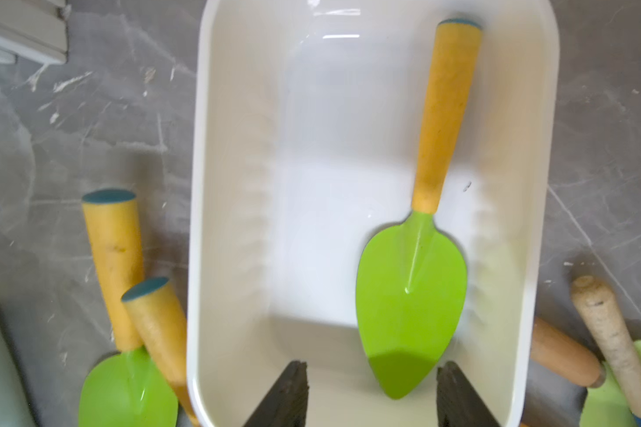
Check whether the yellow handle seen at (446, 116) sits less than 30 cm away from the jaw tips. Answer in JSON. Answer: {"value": true}
